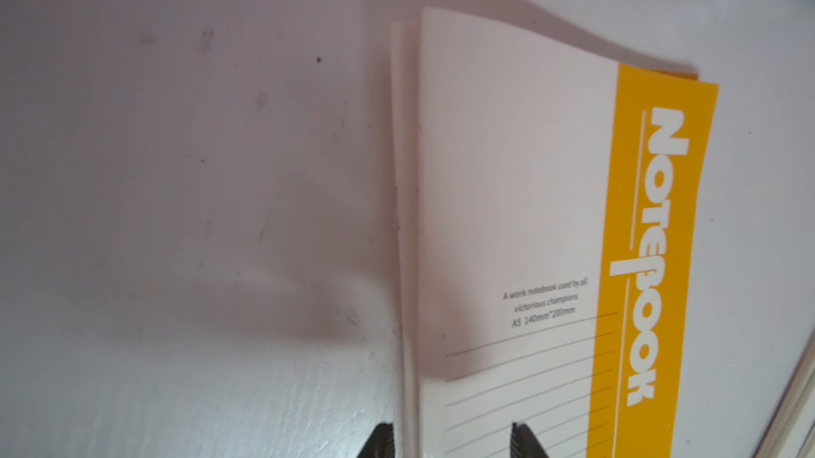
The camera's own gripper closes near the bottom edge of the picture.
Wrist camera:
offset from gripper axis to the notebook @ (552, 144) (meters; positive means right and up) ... 0.037, 0.067
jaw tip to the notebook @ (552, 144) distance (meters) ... 0.099
